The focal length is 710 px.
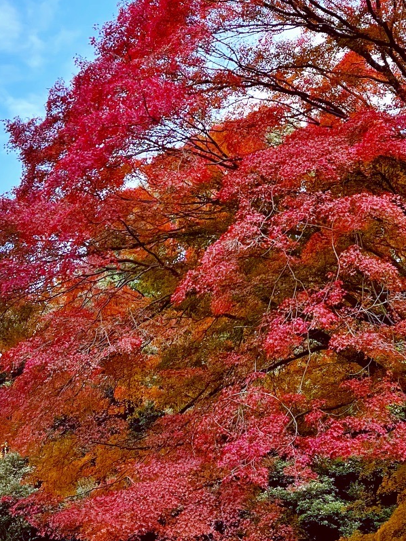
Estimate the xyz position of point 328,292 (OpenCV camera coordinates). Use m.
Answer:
(1.12, 0.17, 6.36)

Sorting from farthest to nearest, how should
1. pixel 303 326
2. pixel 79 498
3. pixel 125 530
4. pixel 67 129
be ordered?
pixel 79 498 > pixel 67 129 > pixel 125 530 > pixel 303 326

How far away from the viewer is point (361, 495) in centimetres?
1261

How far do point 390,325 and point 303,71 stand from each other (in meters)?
3.66

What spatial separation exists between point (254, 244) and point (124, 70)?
2.89 m

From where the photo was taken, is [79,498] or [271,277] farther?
[79,498]

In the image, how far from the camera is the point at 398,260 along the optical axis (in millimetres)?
7989

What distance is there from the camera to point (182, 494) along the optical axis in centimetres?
736

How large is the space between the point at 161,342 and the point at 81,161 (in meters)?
2.54

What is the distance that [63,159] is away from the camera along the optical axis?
7688mm

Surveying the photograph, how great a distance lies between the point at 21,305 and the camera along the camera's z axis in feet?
27.8

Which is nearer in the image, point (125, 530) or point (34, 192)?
point (125, 530)

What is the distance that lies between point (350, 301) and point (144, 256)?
2.78 meters

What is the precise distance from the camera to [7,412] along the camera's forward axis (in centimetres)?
911

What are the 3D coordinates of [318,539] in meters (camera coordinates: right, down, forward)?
(2.02, 4.52, 13.10)

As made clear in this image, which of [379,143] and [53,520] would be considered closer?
[379,143]

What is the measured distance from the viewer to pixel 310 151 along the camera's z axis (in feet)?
22.2

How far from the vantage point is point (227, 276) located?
7121 mm

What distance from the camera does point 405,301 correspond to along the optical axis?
6657mm

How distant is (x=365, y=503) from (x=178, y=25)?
28.3ft

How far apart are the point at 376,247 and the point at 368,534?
6.11 m

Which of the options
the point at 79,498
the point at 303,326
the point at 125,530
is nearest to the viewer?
the point at 303,326

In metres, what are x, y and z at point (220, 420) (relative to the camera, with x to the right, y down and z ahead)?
(0.18, 1.37, 7.04)
